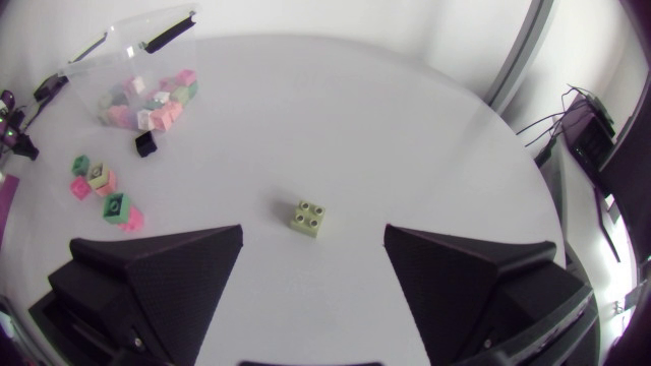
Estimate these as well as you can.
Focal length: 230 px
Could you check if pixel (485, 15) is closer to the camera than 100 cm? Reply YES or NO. YES.
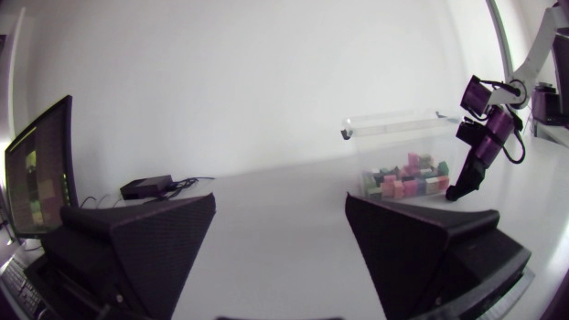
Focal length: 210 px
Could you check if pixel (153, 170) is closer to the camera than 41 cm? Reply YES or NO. NO.
